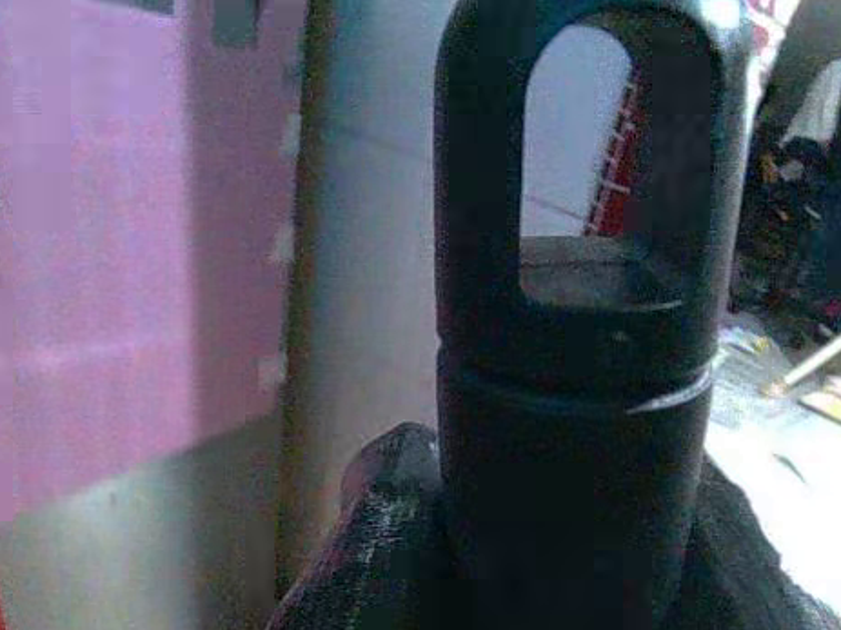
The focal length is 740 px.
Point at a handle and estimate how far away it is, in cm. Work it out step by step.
Location: (656, 329)
Edges: (438, 195), (738, 195)
Size in the image = 738 - 438 = 300 px
Real size: about 2.4 cm
Distance from the camera = focal length * real size / size in the image = 740 * 2.4 / 300 = 5.9 cm
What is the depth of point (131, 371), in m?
0.642
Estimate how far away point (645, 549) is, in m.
0.061
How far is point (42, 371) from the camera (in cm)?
56.8
